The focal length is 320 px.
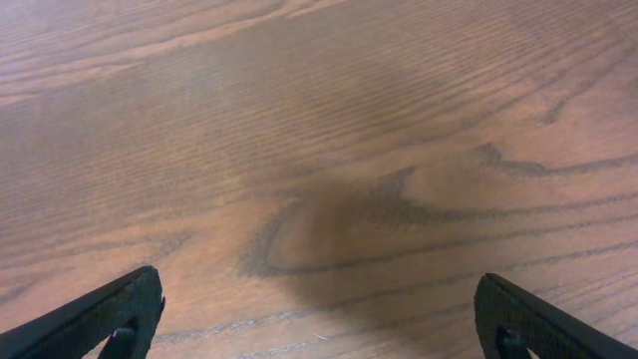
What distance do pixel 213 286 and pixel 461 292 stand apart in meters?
0.150

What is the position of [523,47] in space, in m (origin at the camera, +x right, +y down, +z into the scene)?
(0.161, -0.101, 0.248)

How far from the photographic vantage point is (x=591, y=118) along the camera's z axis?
21.7 centimetres

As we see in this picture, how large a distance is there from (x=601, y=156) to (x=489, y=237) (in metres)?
0.094

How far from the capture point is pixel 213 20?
30.8 centimetres

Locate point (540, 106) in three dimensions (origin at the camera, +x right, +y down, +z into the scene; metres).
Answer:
(0.158, -0.051, 0.226)

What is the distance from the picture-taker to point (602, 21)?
248mm

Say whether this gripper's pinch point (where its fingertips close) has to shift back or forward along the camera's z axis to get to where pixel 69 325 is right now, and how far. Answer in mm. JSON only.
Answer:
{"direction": "back", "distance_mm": 30}

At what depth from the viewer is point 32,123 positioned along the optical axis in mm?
284

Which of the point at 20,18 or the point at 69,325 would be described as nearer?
the point at 69,325

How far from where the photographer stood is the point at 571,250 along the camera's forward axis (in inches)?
7.32

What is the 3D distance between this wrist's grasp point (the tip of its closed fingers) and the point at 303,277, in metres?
0.109

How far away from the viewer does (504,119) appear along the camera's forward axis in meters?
0.226

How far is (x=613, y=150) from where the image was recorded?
0.678ft

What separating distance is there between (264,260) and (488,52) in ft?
0.755

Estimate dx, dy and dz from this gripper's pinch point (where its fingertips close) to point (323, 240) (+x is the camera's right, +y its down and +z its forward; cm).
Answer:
(0.5, 0.5, 11.3)

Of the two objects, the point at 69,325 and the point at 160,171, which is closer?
the point at 69,325

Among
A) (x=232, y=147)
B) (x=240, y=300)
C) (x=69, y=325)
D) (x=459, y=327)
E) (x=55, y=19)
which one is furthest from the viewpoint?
(x=55, y=19)

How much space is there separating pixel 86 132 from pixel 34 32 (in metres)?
0.168

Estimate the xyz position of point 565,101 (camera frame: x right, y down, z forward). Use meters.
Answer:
(0.176, -0.054, 0.225)

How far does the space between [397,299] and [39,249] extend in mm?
252

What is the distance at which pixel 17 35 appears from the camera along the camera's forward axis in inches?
13.41

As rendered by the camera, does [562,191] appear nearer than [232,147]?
Yes

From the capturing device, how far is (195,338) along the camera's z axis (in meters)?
0.194

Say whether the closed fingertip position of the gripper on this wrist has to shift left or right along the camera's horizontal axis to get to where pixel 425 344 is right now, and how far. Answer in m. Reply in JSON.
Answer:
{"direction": "right", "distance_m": 0.060}

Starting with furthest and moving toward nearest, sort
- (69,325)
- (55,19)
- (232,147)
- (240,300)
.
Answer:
(55,19) → (232,147) → (240,300) → (69,325)

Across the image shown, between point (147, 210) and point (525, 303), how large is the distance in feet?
0.766
